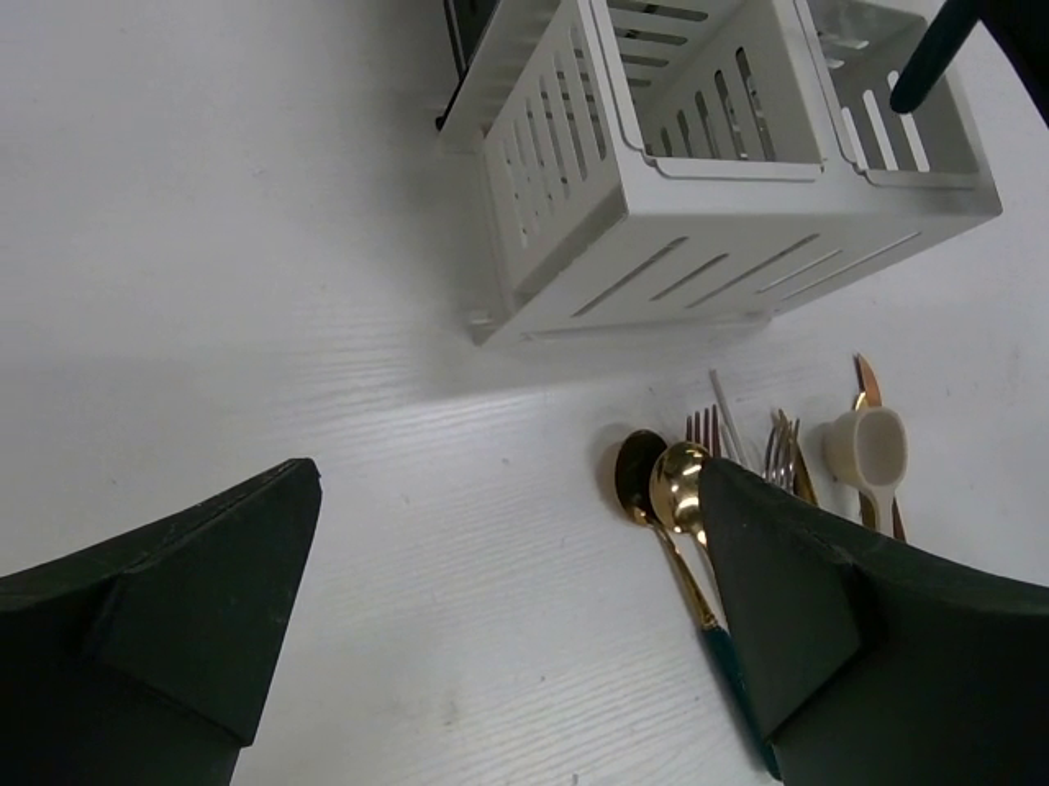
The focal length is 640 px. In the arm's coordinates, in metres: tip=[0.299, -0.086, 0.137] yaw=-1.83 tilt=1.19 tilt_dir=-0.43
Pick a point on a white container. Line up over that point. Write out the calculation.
White container: at (777, 200)
Spot straight below the gripper: (393, 517)
Offset right in the picture ≈ 0.093 m
Offset up in the picture ≈ 0.093 m
Picture right, in the arm's axes = (cos(yaw), sin(yaw)) = (cos(-1.83), sin(-1.83)) = (-0.256, -0.967)
Picture up, in the arm's axes = (-sin(yaw), cos(yaw)) = (0.967, -0.256)
Move = offset right × picture right + offset up × picture up = 0.093 × (-0.256, -0.967) + 0.093 × (0.967, -0.256) = (0.066, -0.114) m
New position = tip + move = (0.299, -0.086) + (0.066, -0.114) = (0.365, -0.200) m
Length of the move = √(0.066² + (-0.114)²) = 0.132 m
Lined up before moving (within 0.02 m)? 0.132 ≥ 0.02, so no
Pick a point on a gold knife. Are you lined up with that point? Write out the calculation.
Gold knife: at (869, 383)
Spot straight below the gripper: (393, 517)
Offset right in the picture ≈ 0.290 m
Offset up in the picture ≈ 0.089 m
Picture right, in the arm's axes = (cos(yaw), sin(yaw)) = (cos(-1.83), sin(-1.83)) = (-0.256, -0.967)
Picture up, in the arm's axes = (-sin(yaw), cos(yaw)) = (0.967, -0.256)
Move = offset right × picture right + offset up × picture up = 0.290 × (-0.256, -0.967) + 0.089 × (0.967, -0.256) = (0.012, -0.303) m
New position = tip + move = (0.299, -0.086) + (0.012, -0.303) = (0.311, -0.389) m
Length of the move = √(0.012² + (-0.303)²) = 0.303 m
Lined up (within 0.02 m)? 0.303 ≥ 0.02, so no
